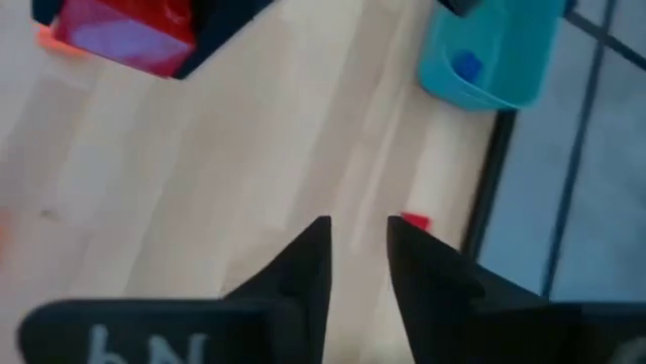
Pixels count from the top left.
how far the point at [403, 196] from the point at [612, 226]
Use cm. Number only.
189.5
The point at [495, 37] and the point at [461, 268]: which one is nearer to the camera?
point at [461, 268]
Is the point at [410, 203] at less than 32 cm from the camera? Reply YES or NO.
NO
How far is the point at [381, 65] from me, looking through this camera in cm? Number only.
42.6
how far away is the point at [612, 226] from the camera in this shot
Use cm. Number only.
168.1
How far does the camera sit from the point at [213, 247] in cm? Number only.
36.0
